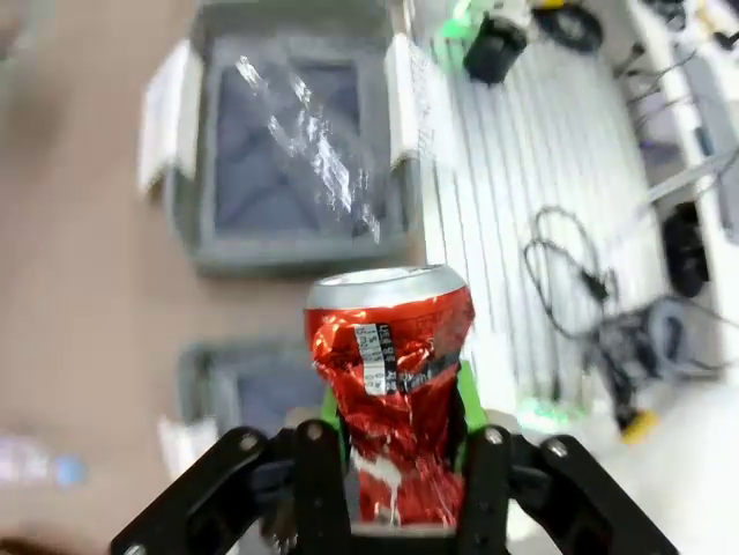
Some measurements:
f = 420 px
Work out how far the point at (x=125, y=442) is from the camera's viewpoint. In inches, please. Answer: 14.9 inches.
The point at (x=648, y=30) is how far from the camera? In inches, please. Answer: Approximately 23.8 inches.
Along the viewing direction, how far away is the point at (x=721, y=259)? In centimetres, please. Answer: That's 53.6 centimetres.
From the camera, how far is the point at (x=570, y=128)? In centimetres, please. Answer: 66.3 centimetres from the camera.
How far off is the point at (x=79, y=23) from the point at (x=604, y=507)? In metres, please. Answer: Around 0.755 metres, point to point.
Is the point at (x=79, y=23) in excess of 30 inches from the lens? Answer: No
